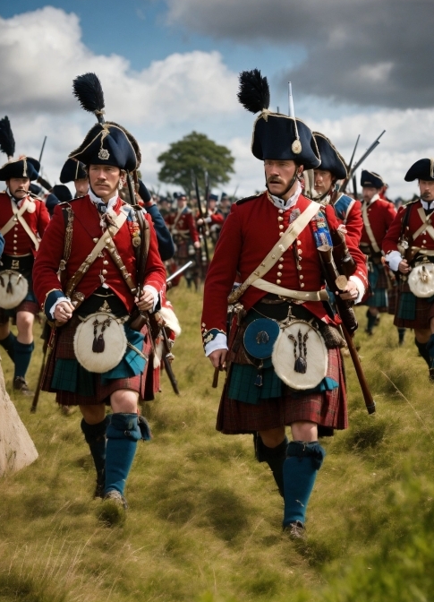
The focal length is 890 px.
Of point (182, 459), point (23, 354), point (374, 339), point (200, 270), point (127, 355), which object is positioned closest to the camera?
point (127, 355)

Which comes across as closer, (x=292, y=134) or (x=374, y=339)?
(x=292, y=134)

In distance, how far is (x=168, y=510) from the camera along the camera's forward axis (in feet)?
19.3

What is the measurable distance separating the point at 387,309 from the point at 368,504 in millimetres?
9234

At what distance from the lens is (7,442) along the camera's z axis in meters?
6.61

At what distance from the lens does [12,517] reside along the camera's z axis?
5.68m

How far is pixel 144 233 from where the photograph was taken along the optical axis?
6.09 metres

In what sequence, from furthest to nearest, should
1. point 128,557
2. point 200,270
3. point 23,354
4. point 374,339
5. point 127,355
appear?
point 200,270, point 374,339, point 23,354, point 127,355, point 128,557

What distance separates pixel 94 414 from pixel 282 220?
77.7 inches

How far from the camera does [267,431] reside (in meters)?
5.50

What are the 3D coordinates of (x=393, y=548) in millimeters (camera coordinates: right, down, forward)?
(595, 836, 2995)

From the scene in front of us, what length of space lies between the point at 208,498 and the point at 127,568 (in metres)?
1.43

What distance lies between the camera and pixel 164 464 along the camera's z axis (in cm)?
696

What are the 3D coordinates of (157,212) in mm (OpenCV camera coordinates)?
(-539, -805, 8156)

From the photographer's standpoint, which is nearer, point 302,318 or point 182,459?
point 302,318

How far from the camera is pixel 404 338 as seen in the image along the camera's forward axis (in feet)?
41.8

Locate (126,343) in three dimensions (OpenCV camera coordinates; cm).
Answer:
(-59, 28, 580)

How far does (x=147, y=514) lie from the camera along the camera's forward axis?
5726mm

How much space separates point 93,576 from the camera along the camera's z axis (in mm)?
4681

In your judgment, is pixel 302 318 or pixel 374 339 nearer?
pixel 302 318

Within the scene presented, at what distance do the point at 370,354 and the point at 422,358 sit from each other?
3.25ft

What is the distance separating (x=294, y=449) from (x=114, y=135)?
243cm

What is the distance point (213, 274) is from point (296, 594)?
3218mm
